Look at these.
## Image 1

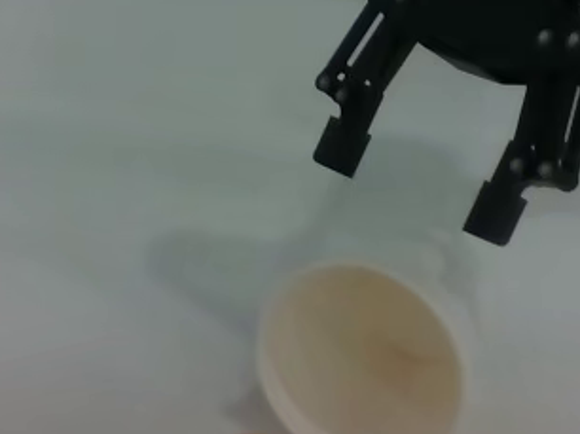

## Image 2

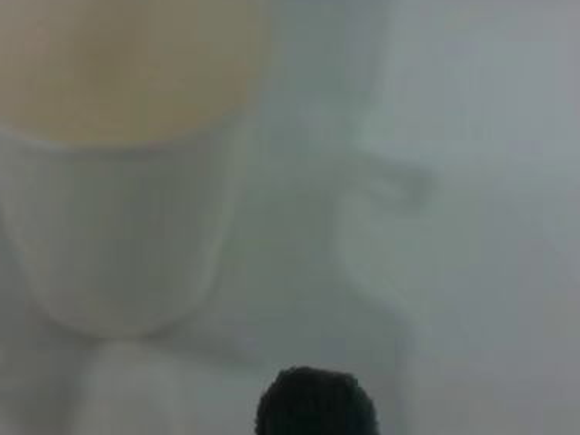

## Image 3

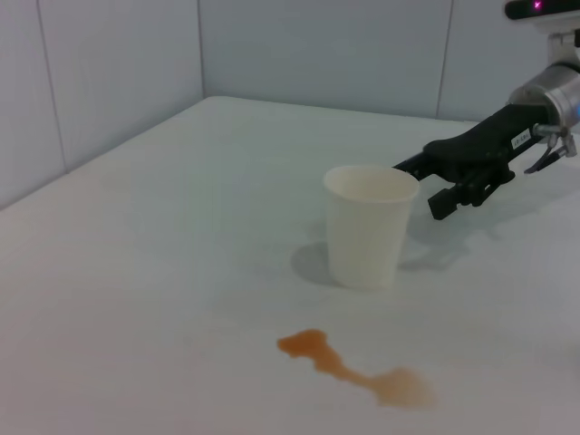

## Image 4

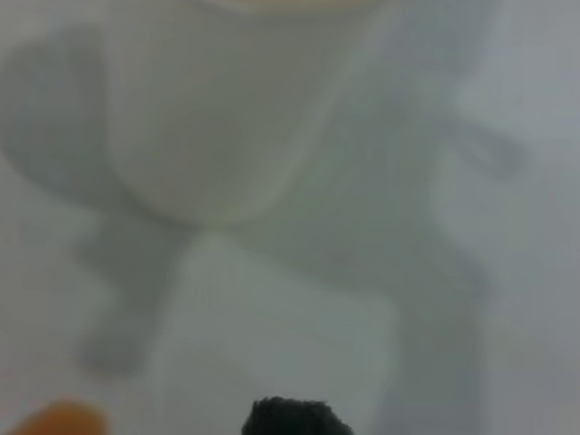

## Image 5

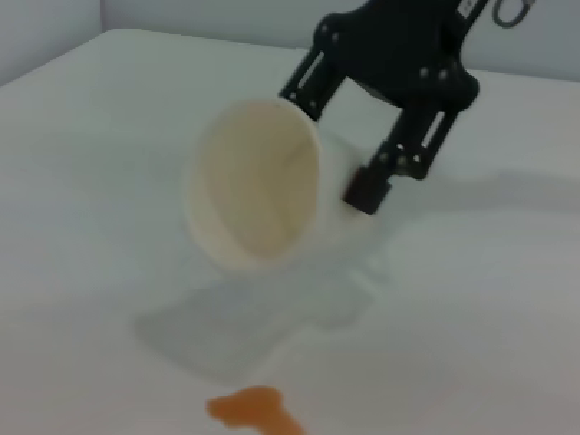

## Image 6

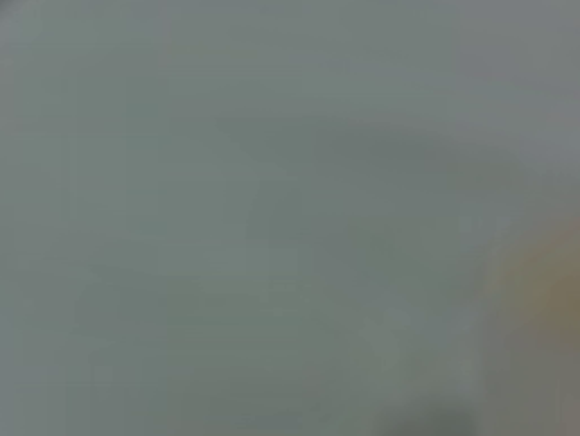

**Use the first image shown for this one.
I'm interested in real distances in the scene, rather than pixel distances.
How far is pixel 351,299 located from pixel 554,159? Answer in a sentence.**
It comes to 8.8 cm.

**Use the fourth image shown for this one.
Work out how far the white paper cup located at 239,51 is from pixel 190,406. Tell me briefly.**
About 8.1 cm, straight-line.

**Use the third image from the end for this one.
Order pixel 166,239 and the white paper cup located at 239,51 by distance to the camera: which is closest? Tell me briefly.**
the white paper cup located at 239,51

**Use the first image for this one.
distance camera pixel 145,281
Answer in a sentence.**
Pixel 145,281 sits about 48.4 cm away.

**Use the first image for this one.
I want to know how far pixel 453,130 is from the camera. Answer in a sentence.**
Its depth is about 67.1 cm.

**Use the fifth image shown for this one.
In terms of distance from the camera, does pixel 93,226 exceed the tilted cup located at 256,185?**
Yes.

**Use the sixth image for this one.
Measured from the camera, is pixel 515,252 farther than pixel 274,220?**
No.

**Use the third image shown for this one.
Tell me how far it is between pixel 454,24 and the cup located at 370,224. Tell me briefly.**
51.6 cm or so.

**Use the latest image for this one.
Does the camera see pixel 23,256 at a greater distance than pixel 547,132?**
No.

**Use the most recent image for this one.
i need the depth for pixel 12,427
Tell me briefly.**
44.3 cm.

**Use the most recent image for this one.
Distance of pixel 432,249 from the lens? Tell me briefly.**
Maybe 55.6 cm.

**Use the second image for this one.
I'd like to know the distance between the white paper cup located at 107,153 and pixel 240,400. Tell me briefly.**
Roughly 8.4 cm.

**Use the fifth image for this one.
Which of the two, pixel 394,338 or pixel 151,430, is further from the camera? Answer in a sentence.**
Pixel 394,338 is farther.

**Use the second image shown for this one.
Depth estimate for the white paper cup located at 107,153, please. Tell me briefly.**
Depth: 17.2 cm.

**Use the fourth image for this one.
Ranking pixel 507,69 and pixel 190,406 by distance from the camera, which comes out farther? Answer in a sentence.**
Pixel 507,69 is further.

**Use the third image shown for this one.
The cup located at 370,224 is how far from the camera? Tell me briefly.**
38.9 cm, roughly.

